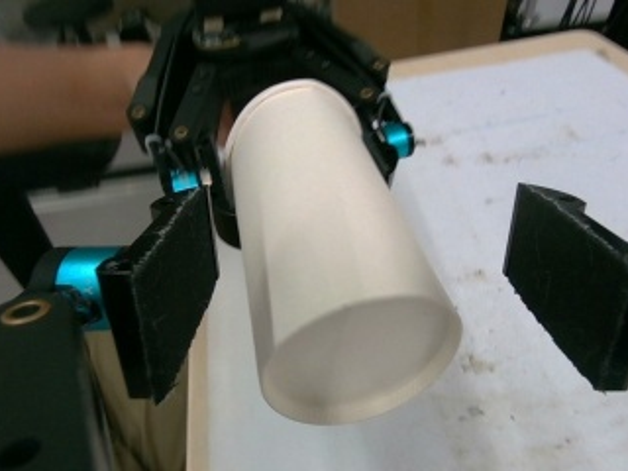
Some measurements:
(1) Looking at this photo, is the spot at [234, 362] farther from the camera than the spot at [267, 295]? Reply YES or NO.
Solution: YES
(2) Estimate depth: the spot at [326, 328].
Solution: around 8.9 centimetres
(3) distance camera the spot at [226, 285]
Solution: around 34.4 centimetres
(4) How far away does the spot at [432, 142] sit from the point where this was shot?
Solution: around 44.4 centimetres
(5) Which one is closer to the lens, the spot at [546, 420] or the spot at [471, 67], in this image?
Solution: the spot at [546, 420]
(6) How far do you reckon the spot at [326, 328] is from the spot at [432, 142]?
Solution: around 39.3 centimetres
